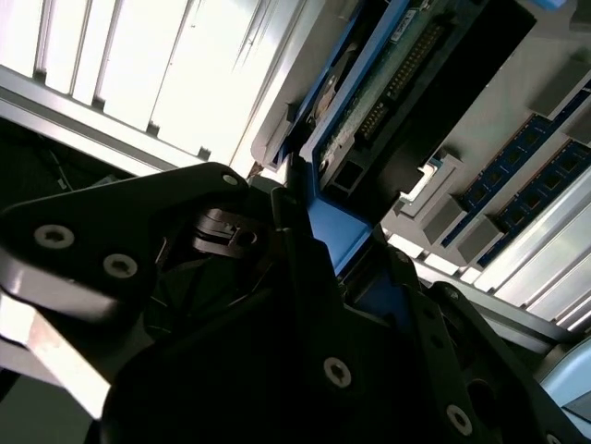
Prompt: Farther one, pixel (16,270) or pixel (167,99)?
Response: pixel (167,99)

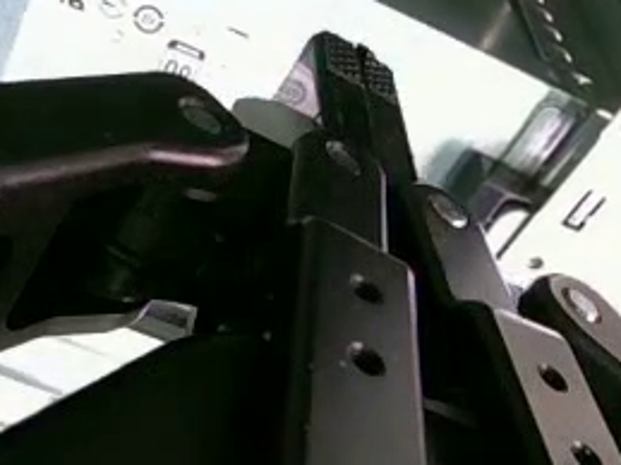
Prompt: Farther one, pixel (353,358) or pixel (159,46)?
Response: pixel (159,46)

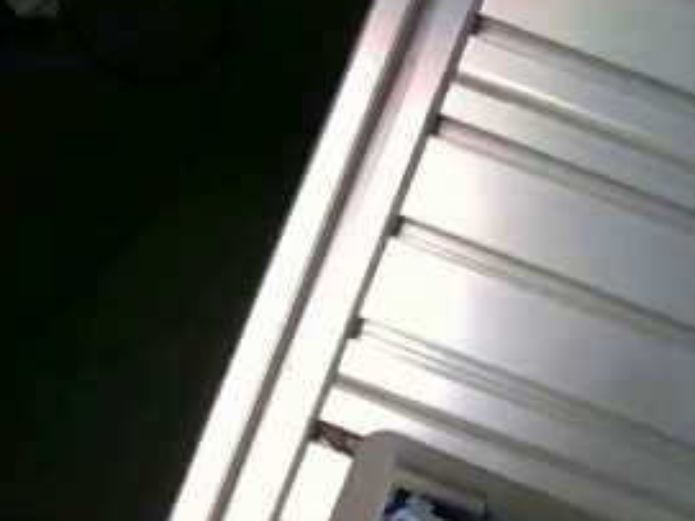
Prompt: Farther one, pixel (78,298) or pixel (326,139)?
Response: pixel (78,298)

